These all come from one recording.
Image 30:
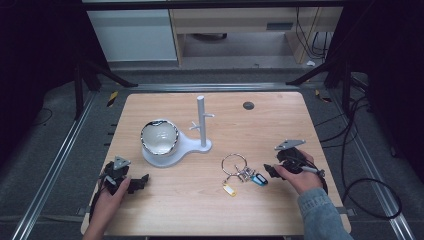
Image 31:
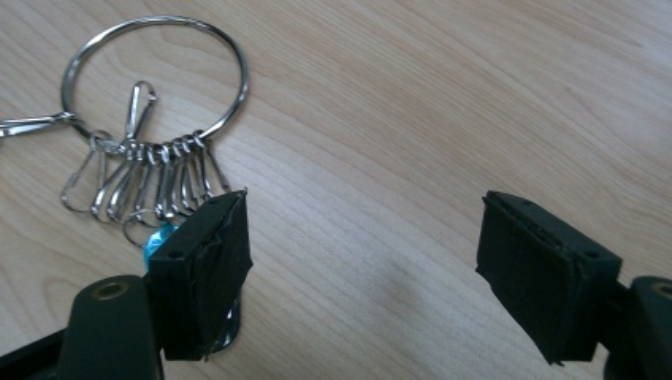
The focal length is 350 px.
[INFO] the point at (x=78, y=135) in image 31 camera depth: 15.8 cm
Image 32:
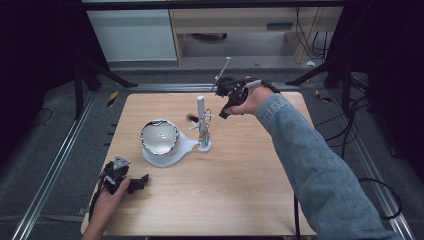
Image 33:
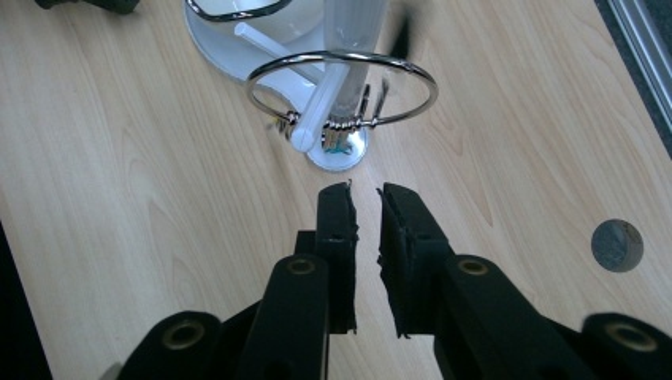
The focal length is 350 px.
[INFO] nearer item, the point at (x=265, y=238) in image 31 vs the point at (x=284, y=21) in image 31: the point at (x=265, y=238) in image 31
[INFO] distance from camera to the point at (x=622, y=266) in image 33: 32.0 cm
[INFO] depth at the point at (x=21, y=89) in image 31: 16.5 cm
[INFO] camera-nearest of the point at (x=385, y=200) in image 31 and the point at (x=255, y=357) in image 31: the point at (x=255, y=357) in image 31
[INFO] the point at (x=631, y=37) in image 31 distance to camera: 20.4 cm
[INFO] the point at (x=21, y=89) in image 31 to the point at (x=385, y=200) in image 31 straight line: 18.2 cm
